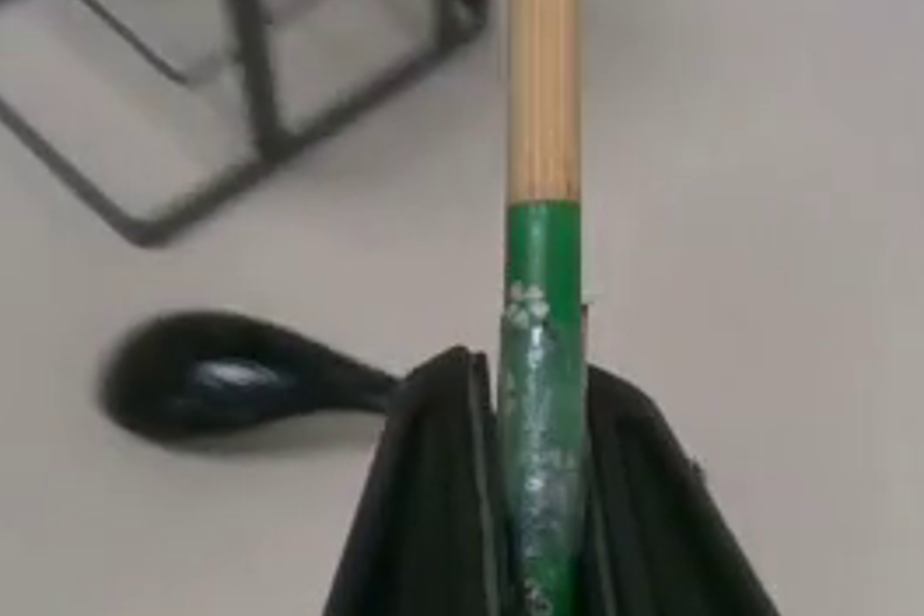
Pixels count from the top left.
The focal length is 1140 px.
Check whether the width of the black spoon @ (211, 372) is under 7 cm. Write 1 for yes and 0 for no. 1
